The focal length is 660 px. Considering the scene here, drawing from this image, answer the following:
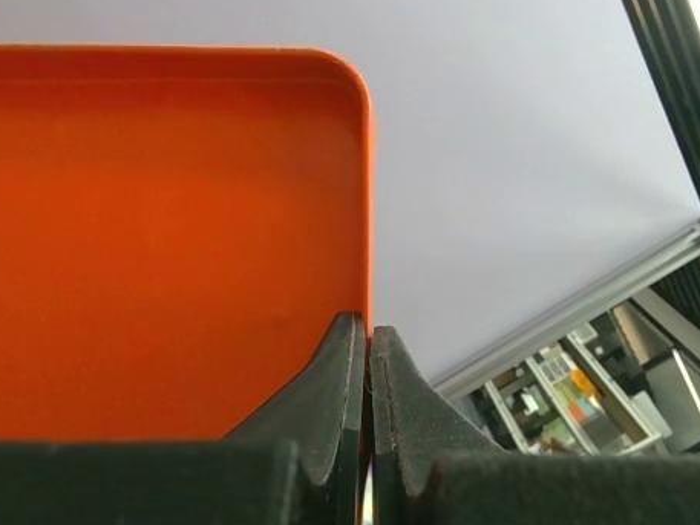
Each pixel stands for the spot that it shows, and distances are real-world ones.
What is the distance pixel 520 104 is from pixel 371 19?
20.2 cm

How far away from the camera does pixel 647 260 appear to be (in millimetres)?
864

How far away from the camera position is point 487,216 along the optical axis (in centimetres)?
81.9

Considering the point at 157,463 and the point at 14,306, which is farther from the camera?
the point at 14,306

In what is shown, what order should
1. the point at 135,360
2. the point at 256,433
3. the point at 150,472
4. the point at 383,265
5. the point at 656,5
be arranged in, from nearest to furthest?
the point at 150,472 → the point at 256,433 → the point at 135,360 → the point at 383,265 → the point at 656,5

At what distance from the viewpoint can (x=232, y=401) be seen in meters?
0.156

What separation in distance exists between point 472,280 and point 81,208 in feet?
2.366

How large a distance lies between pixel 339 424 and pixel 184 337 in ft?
0.287

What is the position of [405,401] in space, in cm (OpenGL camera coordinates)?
(0.8, -1.9, -9.1)

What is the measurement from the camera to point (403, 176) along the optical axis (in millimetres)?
784

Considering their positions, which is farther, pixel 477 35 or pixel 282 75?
pixel 477 35

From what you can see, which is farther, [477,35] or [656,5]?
[656,5]

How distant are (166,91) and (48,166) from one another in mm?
36

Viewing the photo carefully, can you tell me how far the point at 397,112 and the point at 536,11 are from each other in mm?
192

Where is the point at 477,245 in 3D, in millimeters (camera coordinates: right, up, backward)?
(161, 22, -833)

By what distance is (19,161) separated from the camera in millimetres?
172

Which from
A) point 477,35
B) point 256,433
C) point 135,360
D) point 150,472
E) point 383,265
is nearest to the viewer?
point 150,472

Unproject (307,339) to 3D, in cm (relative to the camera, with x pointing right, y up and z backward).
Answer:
(-1.0, -1.8, -15.8)

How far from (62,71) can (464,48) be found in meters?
0.630

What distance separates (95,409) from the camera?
0.159 m

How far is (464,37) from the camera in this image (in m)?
0.729

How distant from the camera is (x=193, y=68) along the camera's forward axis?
167 mm

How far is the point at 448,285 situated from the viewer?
0.850 m
